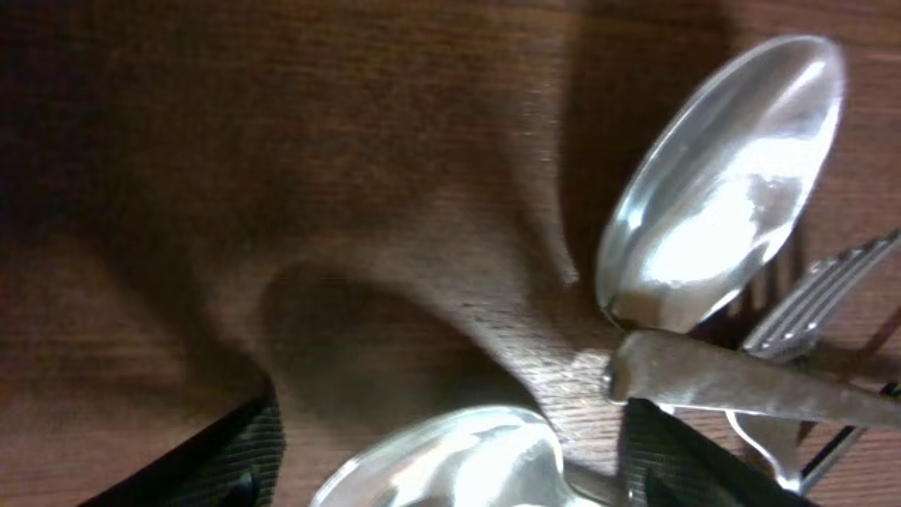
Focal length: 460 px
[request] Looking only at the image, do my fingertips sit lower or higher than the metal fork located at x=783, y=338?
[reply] Lower
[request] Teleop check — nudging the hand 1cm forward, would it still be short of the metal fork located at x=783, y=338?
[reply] Yes
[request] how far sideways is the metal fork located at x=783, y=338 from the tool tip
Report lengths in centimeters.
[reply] Right by 8.3cm
